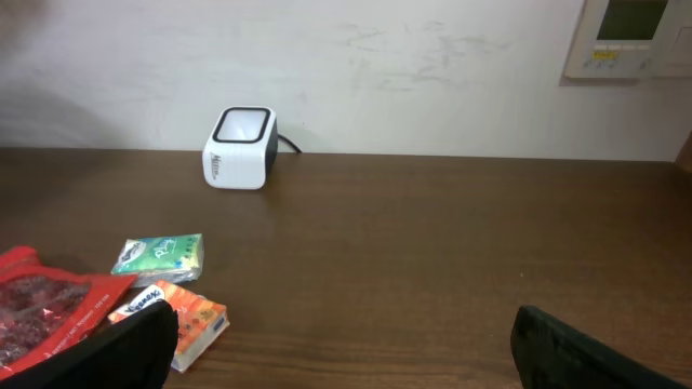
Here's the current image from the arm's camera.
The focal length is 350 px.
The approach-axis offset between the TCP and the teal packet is 20.5 cm.
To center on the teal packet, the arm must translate left.
